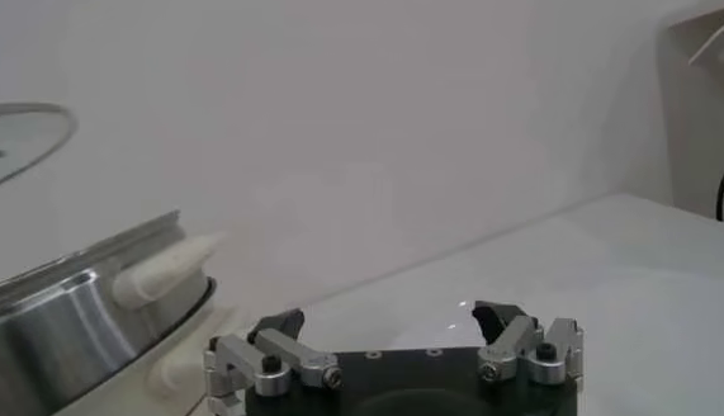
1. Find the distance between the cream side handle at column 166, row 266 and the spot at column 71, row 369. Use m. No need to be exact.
0.08
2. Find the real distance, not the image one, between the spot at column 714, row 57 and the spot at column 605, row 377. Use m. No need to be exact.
0.48
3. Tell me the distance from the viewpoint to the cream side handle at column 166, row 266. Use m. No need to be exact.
0.28
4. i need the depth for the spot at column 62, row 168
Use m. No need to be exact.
0.64
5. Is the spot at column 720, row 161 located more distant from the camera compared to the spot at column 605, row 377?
Yes
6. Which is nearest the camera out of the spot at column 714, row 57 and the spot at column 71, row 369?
spot at column 71, row 369
